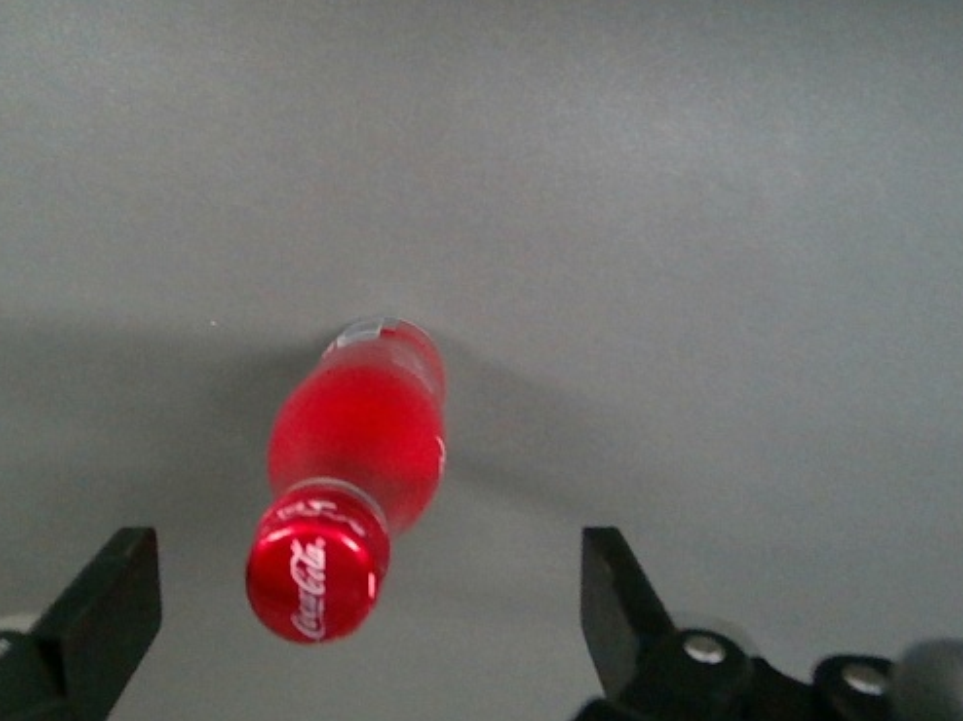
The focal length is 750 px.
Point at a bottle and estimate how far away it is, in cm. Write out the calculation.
Position in the image: (357, 429)
Edges: (270, 465), (431, 496)
Size in pixels = sqrt((431 - 270)^2 + (496 - 465)^2) = 164 px
Physical size ≈ 4.2 cm
Depth = focal length * physical size / size in pixels = 750 * 4.2 / 164 = 19.2 cm
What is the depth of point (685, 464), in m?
0.324
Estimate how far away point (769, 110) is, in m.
0.310
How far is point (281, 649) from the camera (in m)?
0.334
